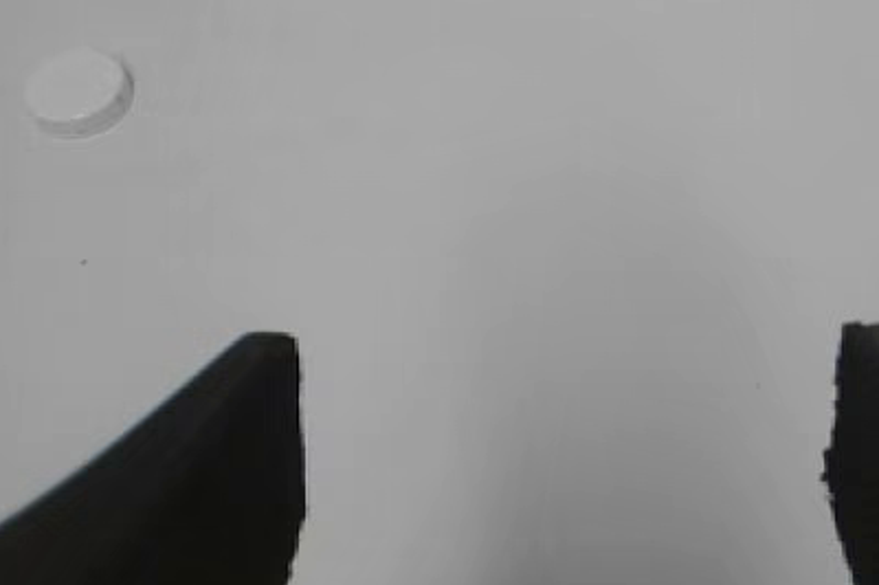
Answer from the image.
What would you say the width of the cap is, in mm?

approx. 43 mm

